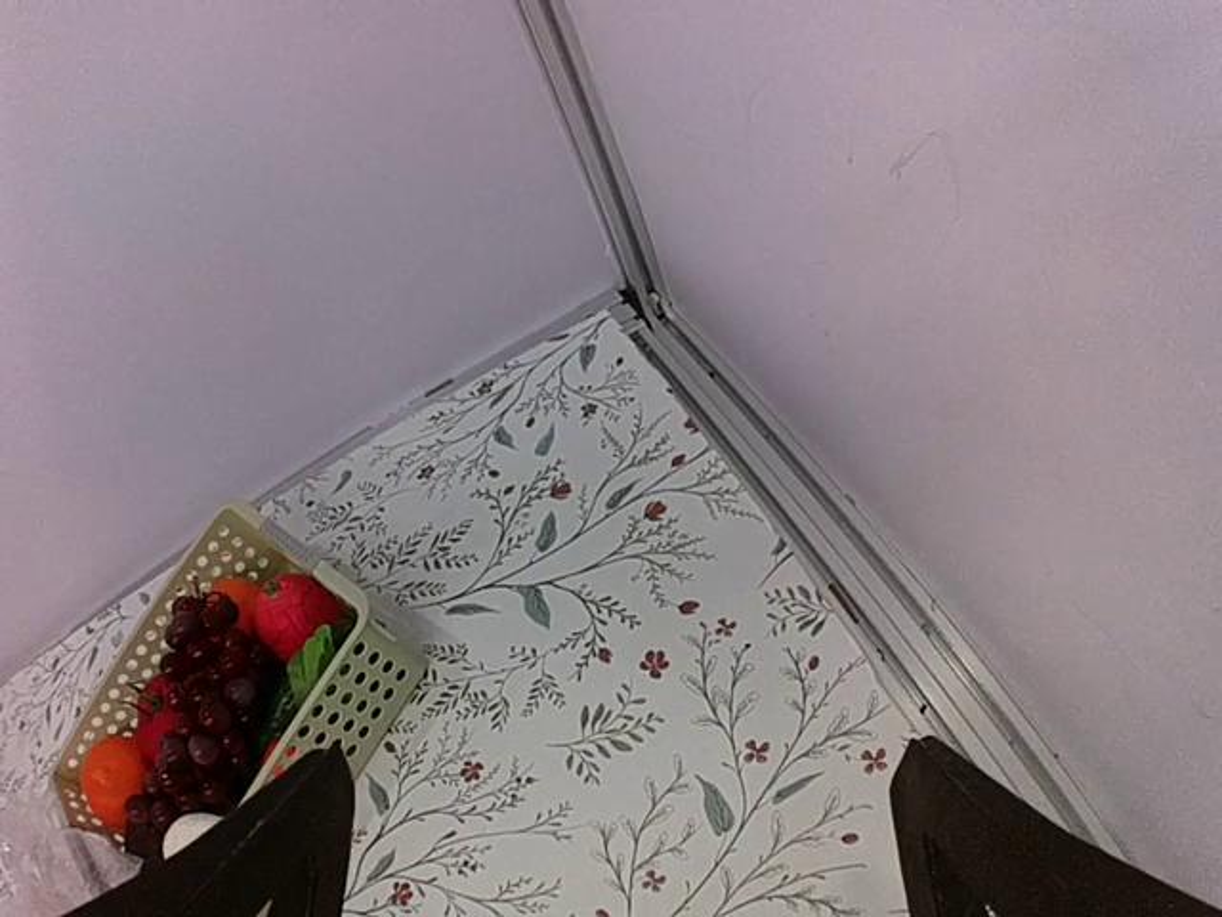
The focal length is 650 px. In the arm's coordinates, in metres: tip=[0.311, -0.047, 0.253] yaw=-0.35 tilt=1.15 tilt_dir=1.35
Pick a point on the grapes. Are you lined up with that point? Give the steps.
Grapes: pixel (201, 688)
Going straight down, the gripper lands at: (765, 862)
Gap right in the image ~ -0.332 m
Gap up in the image ~ 0.089 m
Image right, in the arm's axes = (cos(yaw), sin(yaw)) = (cos(-0.35), sin(-0.35)) = (0.939, -0.343)
Image up, in the arm's axes = (-sin(yaw), cos(yaw)) = (0.343, 0.939)
Move = gap right * image right + gap up * image up = -0.332 * (0.939, -0.343) + 0.089 * (0.343, 0.939) = (-0.281, 0.197) m
Goal = tip + move = (0.311, -0.047) + (-0.281, 0.197) = (0.030, 0.150) m
Distance to move = sqrt((-0.281)**2 + 0.197**2) = 0.343 m
Lined up (within 0.02 m)? 0.343 >= 0.02, so no
